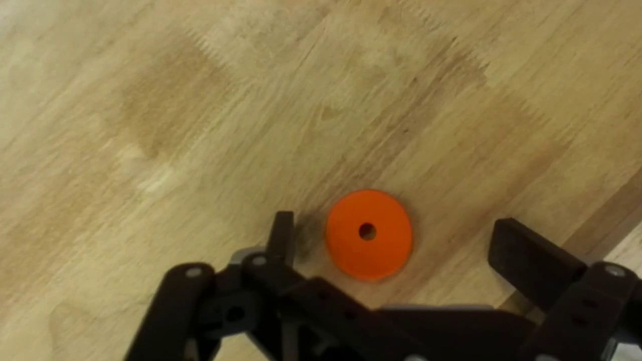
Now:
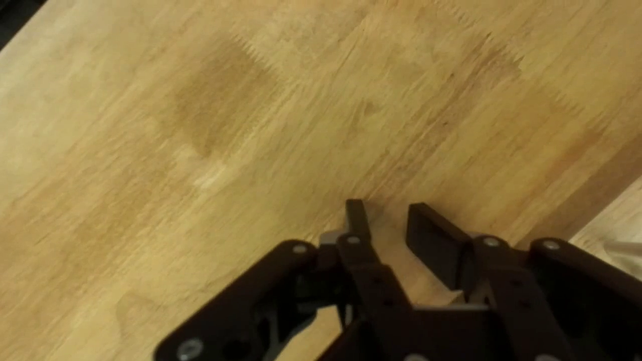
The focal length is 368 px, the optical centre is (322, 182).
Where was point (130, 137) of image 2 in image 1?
[72, 135]
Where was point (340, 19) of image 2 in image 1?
[300, 17]
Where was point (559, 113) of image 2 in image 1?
[524, 123]
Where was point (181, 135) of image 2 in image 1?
[126, 134]
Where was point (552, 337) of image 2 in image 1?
on the gripper
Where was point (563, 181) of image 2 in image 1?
[526, 196]
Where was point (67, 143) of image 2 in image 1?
[4, 139]
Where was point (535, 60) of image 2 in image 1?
[502, 67]
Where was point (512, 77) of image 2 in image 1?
[477, 84]
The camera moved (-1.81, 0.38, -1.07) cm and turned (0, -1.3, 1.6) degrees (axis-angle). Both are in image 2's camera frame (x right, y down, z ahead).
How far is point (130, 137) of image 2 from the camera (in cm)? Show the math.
Match in image 1: (72, 135)
Lens distortion: small
Corrected for the turn = (72, 135) rotated by (0, 1.3, -1.6) degrees = (83, 142)
Parallax in x = 83 - 130 = -47 px
Pixels from centre = 83 - 322 = -239 px
Depth = (focal length * move right - pixels from centre * move ahead) / parallax = (368 * (-1.81) - (-239) * (-1.07)) / (-47) = (-666.08 - 255.73) / (-47) = -921.81 / (-47) = 19.6 cm
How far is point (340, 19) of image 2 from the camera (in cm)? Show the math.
Match in image 1: (300, 17)
Lens distortion: small
Corrected for the turn = (300, 17) rotated by (0, 1.3, -1.6) degrees = (304, 18)
Parallax in x = 304 - 340 = -36 px
Pixels from centre = 304 - 322 = -18 px
Depth = (focal length * move right - pixels from centre * move ahead) / parallax = (368 * (-1.81) - (-18) * (-1.07)) / (-36) = (-666.08 - 19.26) / (-36) = -685.34 / (-36) = 19.0 cm
